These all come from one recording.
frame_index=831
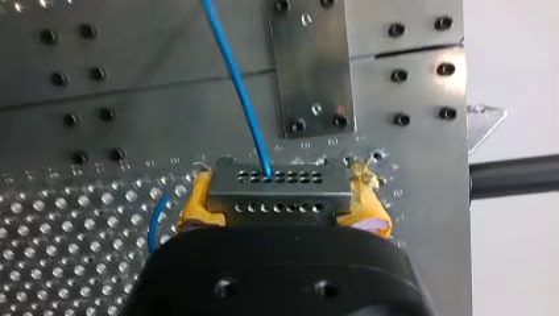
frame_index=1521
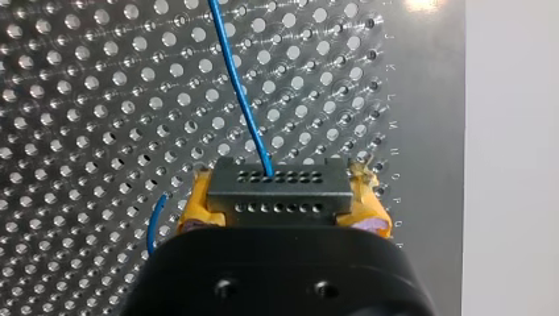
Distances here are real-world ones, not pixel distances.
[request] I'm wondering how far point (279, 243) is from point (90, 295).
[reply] about 31.7 cm
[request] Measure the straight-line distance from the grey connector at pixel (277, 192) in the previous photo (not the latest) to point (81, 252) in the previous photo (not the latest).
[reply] about 27.9 cm
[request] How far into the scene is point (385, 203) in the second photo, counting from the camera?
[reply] about 30.3 cm
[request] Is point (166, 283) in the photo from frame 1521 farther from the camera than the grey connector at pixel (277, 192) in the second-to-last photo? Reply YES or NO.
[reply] NO
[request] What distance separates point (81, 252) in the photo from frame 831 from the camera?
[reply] about 33.2 cm
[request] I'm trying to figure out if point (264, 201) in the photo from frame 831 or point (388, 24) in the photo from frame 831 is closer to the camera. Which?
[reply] point (264, 201) in the photo from frame 831
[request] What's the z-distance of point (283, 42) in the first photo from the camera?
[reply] about 27.3 cm
